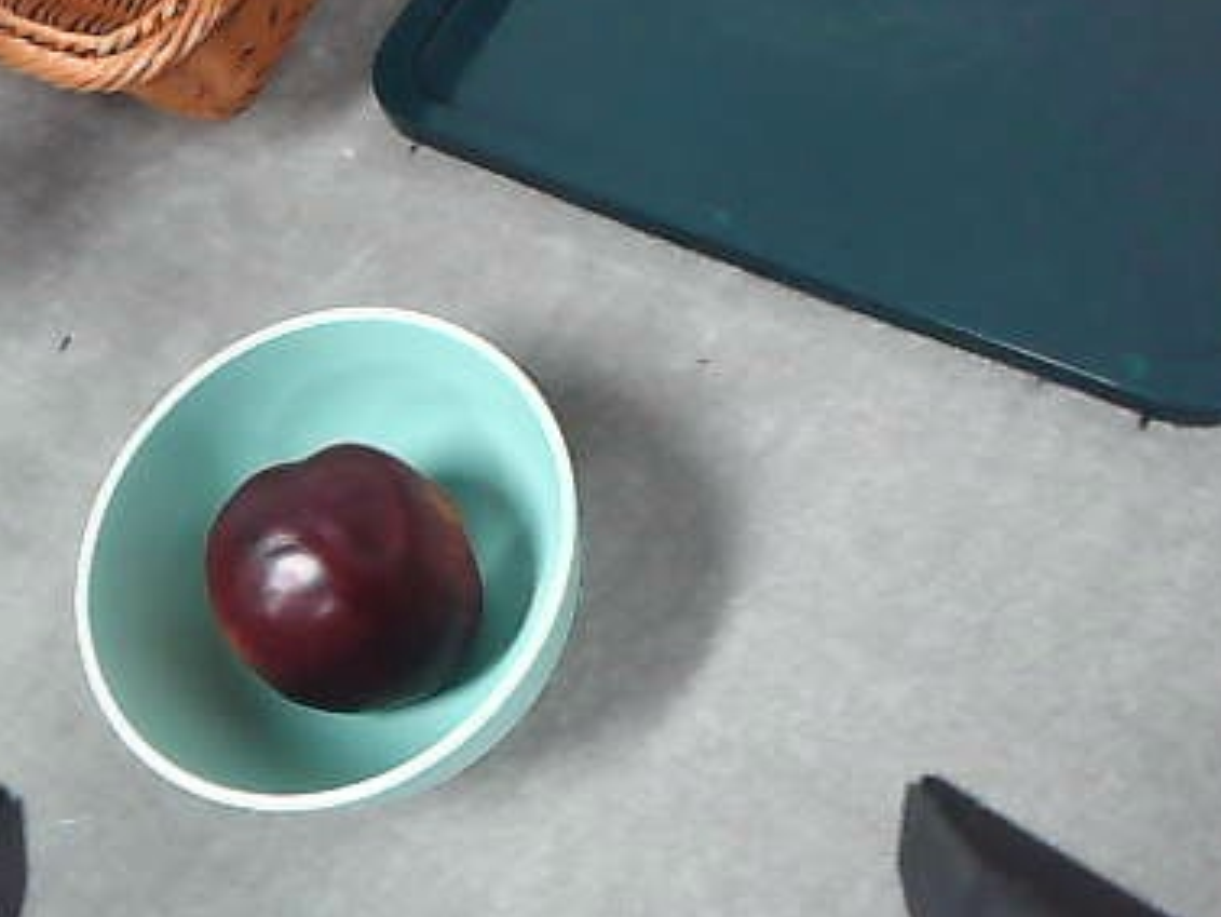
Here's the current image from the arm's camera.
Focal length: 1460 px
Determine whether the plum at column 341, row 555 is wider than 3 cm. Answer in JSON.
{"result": true}

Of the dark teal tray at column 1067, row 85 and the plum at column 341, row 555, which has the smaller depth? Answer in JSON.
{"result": "plum"}

